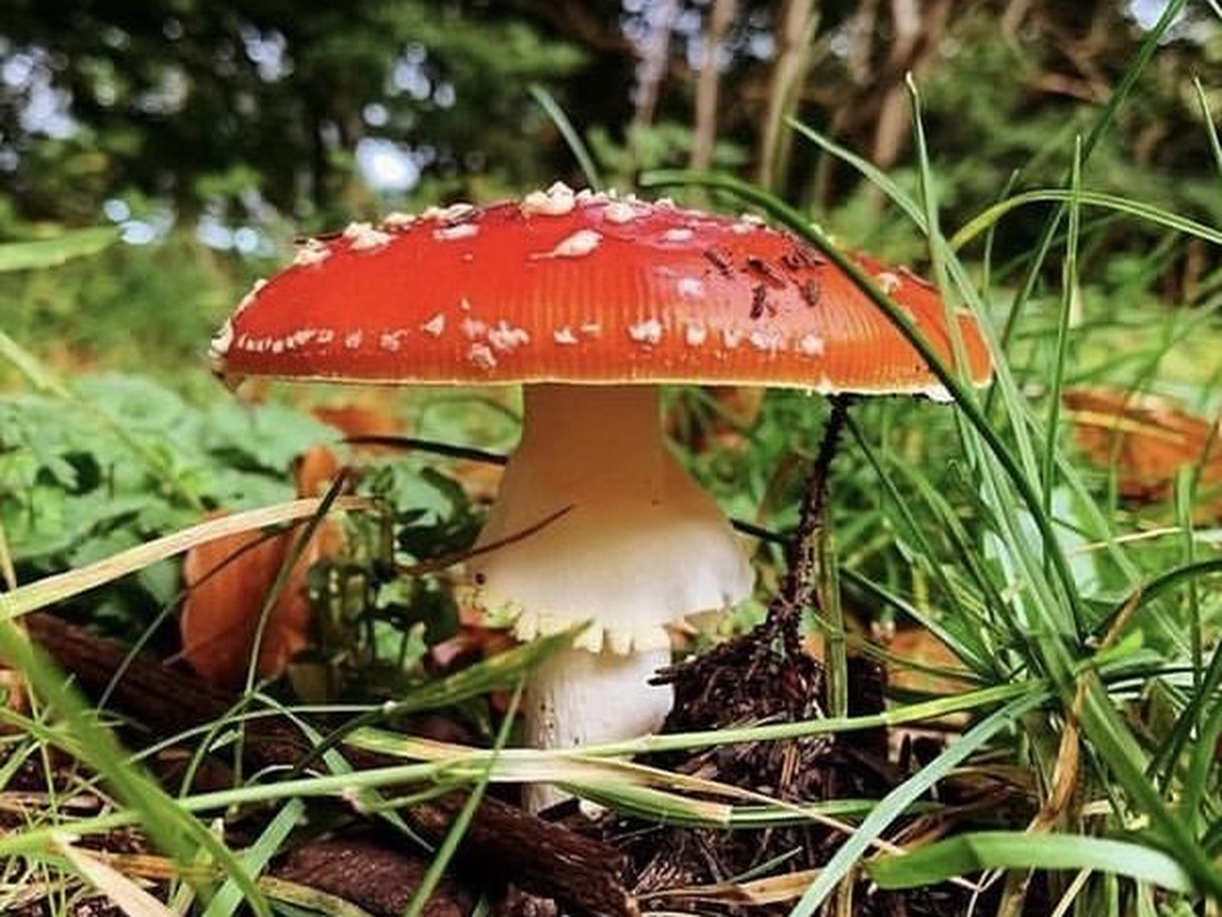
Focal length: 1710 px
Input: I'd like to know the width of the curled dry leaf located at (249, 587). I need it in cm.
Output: Approx. 2.8 centimetres
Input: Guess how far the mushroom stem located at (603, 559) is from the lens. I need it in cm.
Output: Approx. 30.4 centimetres
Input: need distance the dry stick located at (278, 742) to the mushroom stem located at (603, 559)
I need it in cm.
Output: Approx. 6.6 centimetres
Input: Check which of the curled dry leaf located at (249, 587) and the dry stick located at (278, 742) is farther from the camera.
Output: The curled dry leaf
